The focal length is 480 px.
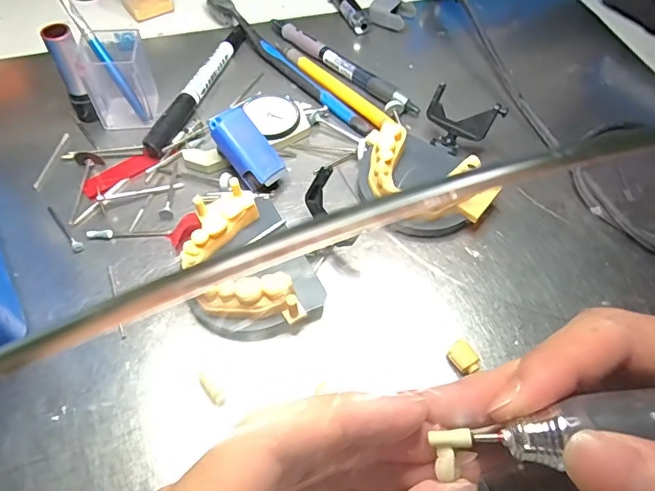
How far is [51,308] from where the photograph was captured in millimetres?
236

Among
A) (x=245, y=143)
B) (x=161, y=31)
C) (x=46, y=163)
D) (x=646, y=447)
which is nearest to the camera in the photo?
(x=646, y=447)

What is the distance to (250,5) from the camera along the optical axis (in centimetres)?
40.0

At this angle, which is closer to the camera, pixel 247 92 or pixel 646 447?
pixel 646 447

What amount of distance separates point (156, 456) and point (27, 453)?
0.172ft

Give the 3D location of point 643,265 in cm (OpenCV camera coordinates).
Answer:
(16.2, 1.0, 25.0)

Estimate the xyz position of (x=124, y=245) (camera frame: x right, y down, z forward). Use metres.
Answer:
(-0.108, 0.000, 0.258)

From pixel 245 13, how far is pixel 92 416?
325mm

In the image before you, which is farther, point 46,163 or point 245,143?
point 46,163

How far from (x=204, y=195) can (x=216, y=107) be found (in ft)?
0.26

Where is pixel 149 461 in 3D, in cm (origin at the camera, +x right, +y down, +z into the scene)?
(-7.3, 8.8, 19.8)

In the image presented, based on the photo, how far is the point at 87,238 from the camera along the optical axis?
0.26 m

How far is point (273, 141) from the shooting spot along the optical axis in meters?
0.30

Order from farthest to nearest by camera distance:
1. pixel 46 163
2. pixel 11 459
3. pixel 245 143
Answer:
pixel 46 163 > pixel 245 143 > pixel 11 459

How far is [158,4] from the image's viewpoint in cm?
38.2

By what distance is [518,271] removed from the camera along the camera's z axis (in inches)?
9.88

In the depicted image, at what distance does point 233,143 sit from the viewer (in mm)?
261

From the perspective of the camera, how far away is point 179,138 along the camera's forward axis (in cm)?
29.9

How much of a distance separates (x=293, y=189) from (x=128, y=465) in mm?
160

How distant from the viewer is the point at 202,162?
286mm

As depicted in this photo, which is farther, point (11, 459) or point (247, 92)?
point (247, 92)

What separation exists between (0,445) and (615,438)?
223 millimetres

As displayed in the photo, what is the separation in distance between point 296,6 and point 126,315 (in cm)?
28.6
